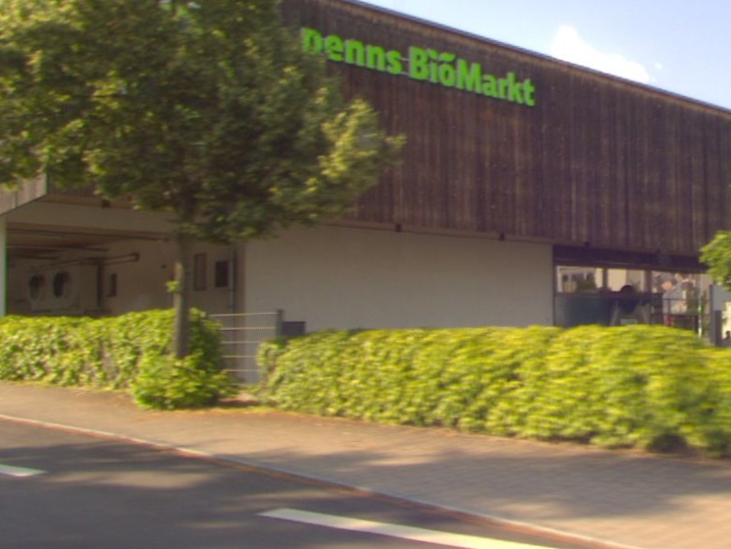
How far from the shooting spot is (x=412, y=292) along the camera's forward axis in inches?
1221

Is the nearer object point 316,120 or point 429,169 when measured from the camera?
point 316,120

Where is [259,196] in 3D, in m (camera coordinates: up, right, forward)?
(0.96, -1.30, 13.06)

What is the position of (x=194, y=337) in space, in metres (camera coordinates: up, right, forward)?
(-0.92, -2.49, 15.58)

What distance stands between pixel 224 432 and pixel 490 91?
18415 millimetres

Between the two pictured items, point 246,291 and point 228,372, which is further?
point 246,291

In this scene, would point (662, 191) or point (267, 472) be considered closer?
point (267, 472)

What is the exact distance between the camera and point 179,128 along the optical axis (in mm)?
12937

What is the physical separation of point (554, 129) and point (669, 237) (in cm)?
643

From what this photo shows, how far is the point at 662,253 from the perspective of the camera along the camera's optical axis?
3764cm

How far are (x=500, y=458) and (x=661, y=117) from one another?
86.7 feet

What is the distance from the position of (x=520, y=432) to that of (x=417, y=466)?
1.45m

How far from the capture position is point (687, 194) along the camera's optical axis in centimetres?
3328

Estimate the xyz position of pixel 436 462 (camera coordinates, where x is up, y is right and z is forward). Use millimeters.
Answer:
(-1649, 646, 8851)

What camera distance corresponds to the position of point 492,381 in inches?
397

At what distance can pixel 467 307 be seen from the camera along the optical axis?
32.3m

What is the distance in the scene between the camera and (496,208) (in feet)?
91.5

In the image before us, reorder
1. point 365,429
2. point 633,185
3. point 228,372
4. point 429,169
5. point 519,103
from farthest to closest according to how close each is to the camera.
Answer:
point 633,185 → point 519,103 → point 429,169 → point 228,372 → point 365,429

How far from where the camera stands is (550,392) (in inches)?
370

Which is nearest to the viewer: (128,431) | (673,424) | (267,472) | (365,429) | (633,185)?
(673,424)

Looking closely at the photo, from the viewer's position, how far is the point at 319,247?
29.2 meters

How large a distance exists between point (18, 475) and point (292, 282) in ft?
63.9

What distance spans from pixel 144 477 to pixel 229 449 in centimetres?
139
